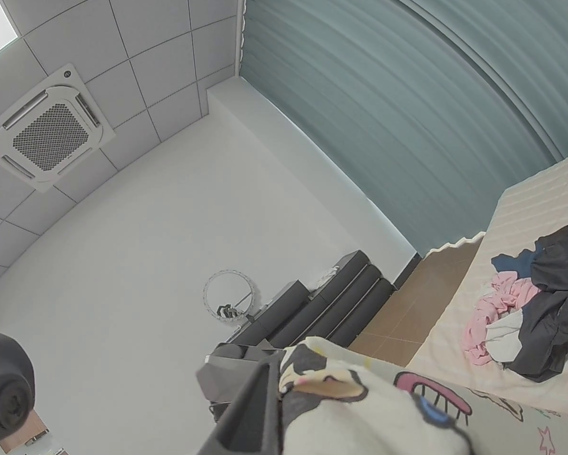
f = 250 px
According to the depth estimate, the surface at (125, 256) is 2.21 meters from the camera.
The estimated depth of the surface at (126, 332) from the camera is 2.02 meters.
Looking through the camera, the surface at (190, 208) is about 2.46 meters away.
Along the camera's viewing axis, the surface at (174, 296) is 2.20 meters out.
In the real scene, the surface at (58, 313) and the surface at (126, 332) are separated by 0.85 meters, point to point.
